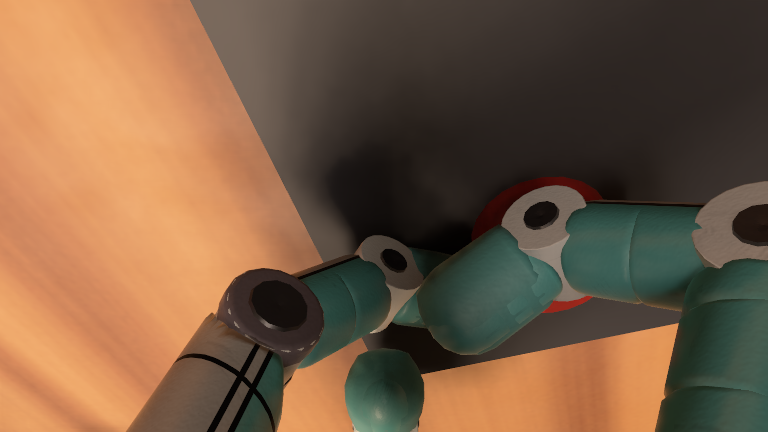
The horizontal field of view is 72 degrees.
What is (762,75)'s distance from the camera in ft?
0.29

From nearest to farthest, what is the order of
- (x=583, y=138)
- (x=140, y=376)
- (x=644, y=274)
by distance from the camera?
1. (x=644, y=274)
2. (x=583, y=138)
3. (x=140, y=376)

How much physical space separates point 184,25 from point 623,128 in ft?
0.26

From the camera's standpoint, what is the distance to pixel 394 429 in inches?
3.91

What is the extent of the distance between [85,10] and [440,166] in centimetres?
6.5

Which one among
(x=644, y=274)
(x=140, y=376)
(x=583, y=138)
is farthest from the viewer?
(x=140, y=376)

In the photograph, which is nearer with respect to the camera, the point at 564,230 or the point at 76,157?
the point at 564,230

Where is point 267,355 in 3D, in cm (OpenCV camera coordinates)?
(-1.5, 1.8, 6.8)

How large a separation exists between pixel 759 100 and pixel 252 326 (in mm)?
92

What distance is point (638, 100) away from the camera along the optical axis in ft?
0.30

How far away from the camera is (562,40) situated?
8.3 cm

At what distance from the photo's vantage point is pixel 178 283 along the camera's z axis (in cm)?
12.5

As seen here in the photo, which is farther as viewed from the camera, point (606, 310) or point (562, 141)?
point (606, 310)

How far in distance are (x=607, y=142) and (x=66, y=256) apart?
11.7 centimetres

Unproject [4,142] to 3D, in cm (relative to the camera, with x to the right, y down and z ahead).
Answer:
(-7.2, -1.4, 10.0)

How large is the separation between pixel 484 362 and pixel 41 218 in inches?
4.54

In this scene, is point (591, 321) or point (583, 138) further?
point (591, 321)

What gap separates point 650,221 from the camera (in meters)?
0.07

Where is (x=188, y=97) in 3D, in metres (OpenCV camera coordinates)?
(-0.036, -0.022, 0.096)

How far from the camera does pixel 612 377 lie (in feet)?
0.51

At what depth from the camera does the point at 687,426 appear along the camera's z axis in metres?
0.05

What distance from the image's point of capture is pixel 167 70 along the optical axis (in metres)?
0.09

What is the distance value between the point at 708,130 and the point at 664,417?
2.40 inches
